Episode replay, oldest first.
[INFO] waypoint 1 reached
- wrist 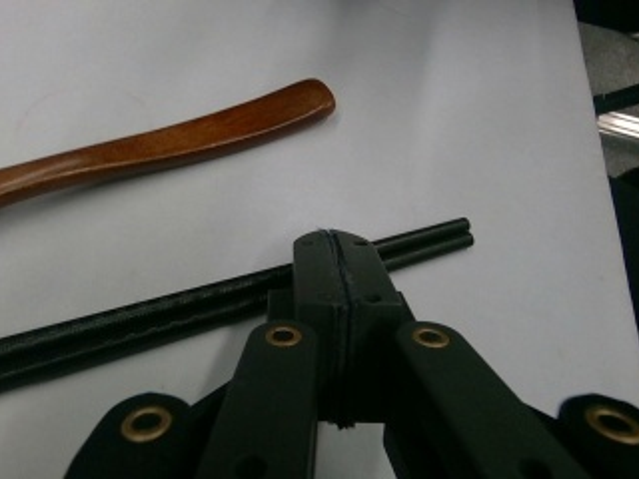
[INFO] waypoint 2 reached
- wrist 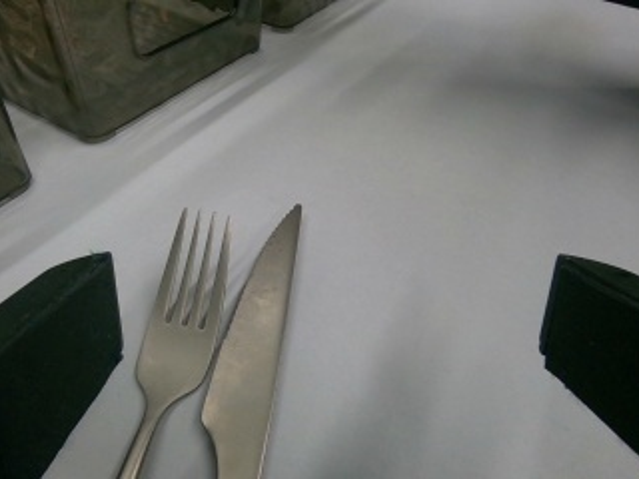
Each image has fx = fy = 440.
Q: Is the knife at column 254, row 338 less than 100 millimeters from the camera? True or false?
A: false
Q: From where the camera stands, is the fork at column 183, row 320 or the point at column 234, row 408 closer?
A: the point at column 234, row 408
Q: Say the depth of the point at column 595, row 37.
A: 396 millimeters
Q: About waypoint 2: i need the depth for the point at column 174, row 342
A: 143 millimeters
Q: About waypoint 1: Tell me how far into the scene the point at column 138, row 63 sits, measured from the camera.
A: 146 millimeters
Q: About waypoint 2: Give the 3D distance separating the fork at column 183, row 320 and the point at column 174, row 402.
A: 30 millimeters
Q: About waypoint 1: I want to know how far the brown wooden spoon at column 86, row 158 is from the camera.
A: 110 millimeters
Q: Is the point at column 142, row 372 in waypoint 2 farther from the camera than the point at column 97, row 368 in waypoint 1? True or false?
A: true
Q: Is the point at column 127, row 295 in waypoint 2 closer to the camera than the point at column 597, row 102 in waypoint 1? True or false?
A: true
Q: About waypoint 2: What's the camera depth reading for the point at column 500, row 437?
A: 141 millimeters
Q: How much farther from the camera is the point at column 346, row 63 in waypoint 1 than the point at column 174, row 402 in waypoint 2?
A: 32 millimeters
